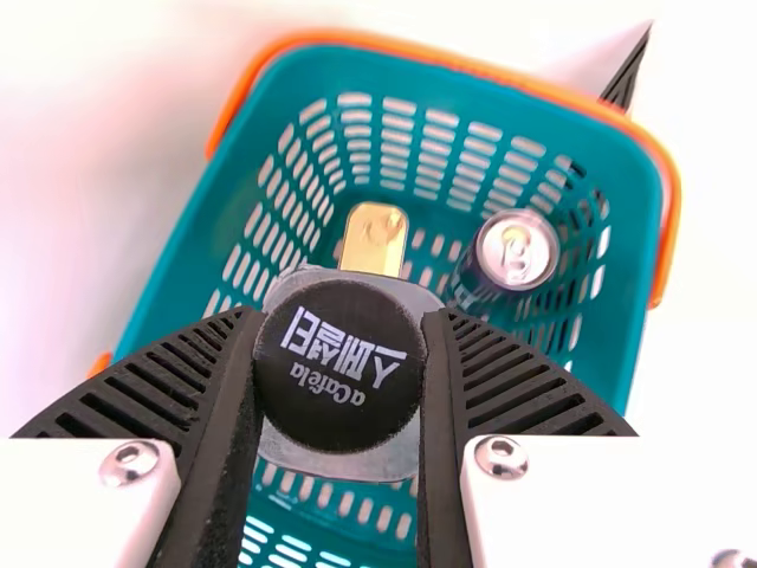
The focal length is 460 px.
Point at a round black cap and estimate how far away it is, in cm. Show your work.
Position in the image: (337, 355)
Edges: (330, 450), (345, 279)
Apparent size = √((345 - 330)² + (450 - 279)²) = 172 px
Real size ≈ 3.8 cm
Distance = focal length · real size / apparent size = 460 · 3.8 / 172 = 10.2 cm
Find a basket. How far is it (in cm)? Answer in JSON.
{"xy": [350, 118], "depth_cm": 37.1}
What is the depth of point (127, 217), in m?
0.34
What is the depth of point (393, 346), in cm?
10.3
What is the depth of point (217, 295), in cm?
30.8
